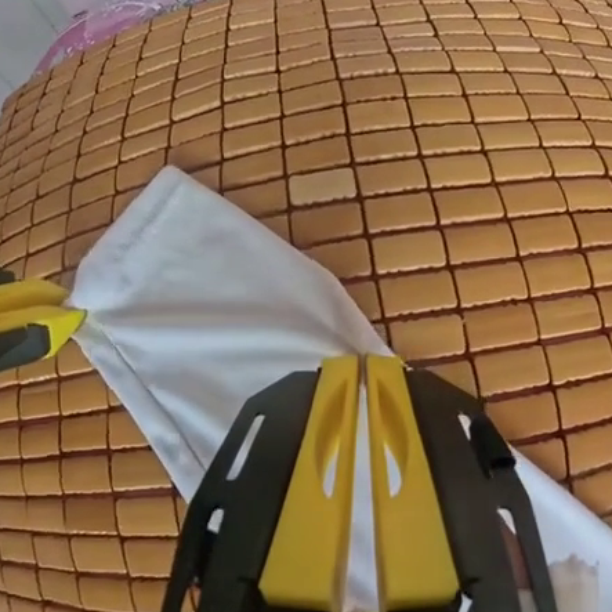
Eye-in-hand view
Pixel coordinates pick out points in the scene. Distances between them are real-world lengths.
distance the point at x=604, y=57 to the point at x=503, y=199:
20.7 centimeters
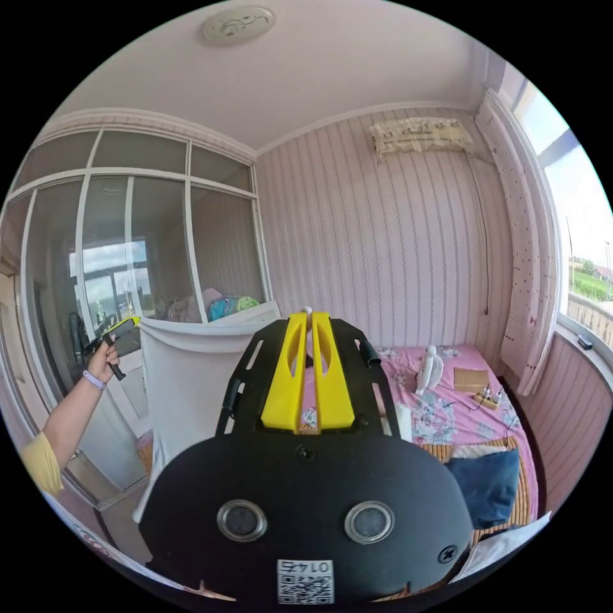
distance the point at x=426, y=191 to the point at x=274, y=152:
203.5 centimeters
